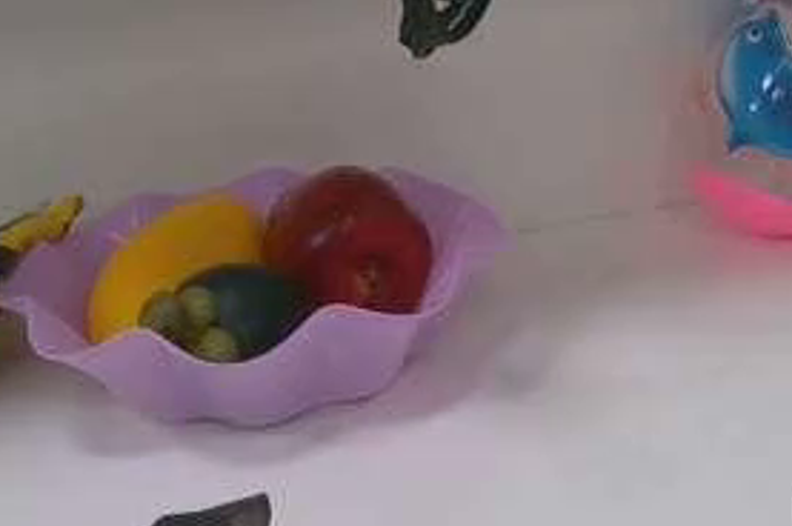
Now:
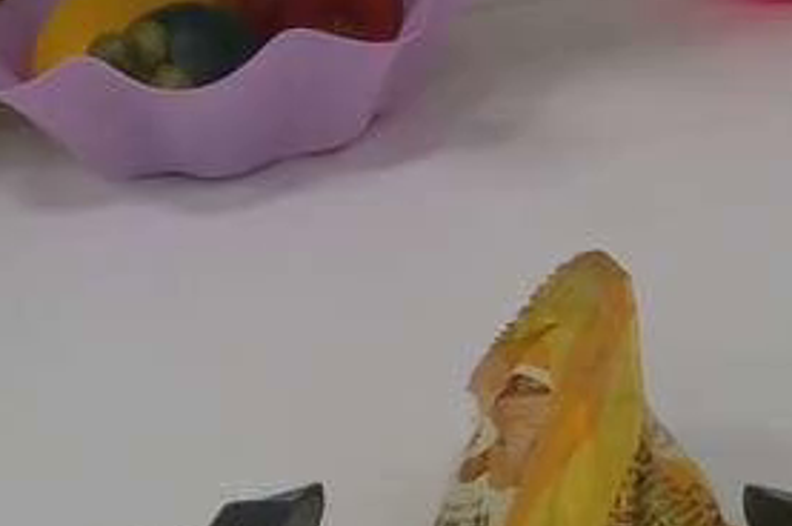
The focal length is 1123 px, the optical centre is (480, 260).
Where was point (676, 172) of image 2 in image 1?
[685, 434]
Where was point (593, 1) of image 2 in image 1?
[611, 230]
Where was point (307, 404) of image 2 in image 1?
out of view
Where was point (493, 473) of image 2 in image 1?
out of view
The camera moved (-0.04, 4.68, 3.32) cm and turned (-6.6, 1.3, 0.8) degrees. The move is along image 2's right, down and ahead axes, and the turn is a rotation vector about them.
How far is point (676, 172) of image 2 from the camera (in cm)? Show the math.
In image 1: (685, 434)
Lens distortion: small
With the camera's turn undone = (685, 434) rotated by (6.6, -1.3, -0.8) degrees = (658, 300)
Parallax in y = 300 - 172 = 128 px
Pixels from centre = 300 - 260 = 40 px
Depth = (focal length * move down - pixels from centre * move ahead) / parallax = (1123 * 4.68 - 40 * 3.32) / 128 = (5255.64 - 132.8) / 128 = 5122.84 / 128 = 40.0 cm
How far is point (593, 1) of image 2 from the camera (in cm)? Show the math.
In image 1: (611, 230)
Lens distortion: small
With the camera's turn undone = (611, 230) rotated by (6.6, -1.3, -0.8) degrees = (585, 98)
Parallax in y = 98 - 1 = 97 px
Pixels from centre = 98 - 260 = -162 px
Depth = (focal length * move down - pixels from centre * move ahead) / parallax = (1123 * 4.68 - (-162) * 3.32) / 97 = (5255.64 - (-537.84)) / 97 = 5793.48 / 97 = 59.7 cm
